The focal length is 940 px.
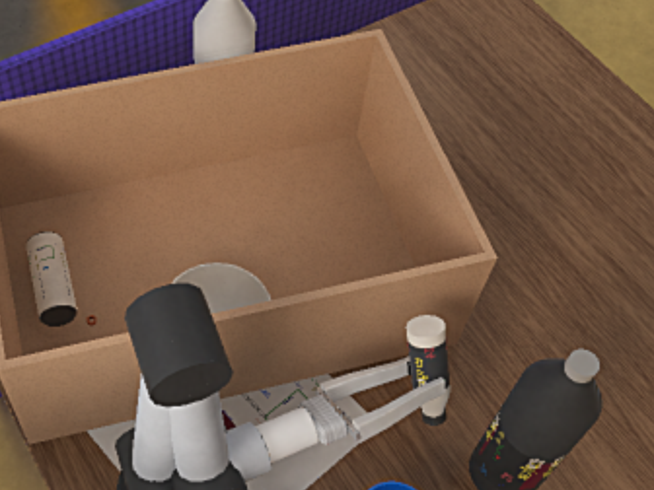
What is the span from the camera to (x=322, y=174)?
1481 mm

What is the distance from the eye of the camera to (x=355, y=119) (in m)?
1.496

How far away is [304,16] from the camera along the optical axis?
5.705ft

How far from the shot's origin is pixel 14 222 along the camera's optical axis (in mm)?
1372

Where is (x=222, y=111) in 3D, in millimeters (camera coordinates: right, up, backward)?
(-153, 196, -1374)

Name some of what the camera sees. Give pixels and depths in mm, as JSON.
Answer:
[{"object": "bottle", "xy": [536, 426], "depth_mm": 1038}]

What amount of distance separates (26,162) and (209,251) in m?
0.298

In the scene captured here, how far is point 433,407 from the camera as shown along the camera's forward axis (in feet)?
3.832

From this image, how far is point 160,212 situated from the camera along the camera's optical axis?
4.624 feet

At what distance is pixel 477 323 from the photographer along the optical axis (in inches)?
53.67

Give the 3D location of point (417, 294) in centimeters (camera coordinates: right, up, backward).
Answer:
(10.9, -6.1, -117.6)

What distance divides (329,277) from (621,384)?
1.369ft

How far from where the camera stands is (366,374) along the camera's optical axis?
45.65 inches
